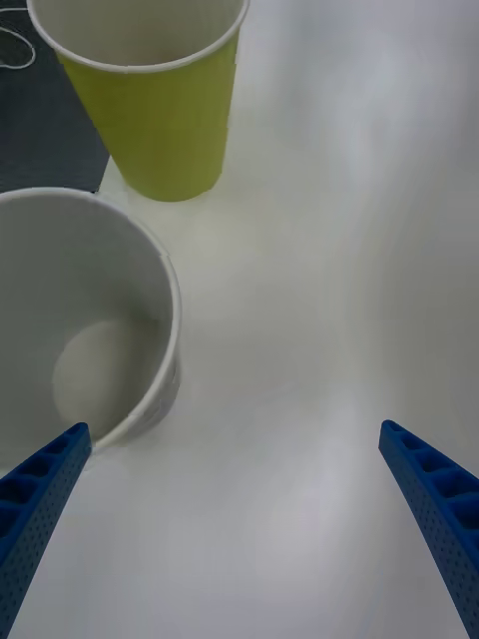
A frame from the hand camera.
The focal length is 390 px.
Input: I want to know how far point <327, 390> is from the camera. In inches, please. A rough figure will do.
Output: 19 in.
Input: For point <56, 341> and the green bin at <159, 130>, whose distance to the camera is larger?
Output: Point <56, 341>.
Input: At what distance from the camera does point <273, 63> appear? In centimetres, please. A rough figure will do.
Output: 66 cm.
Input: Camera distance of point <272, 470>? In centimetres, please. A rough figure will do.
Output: 45 cm.
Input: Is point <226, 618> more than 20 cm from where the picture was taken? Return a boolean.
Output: True
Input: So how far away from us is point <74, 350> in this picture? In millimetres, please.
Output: 492 mm.
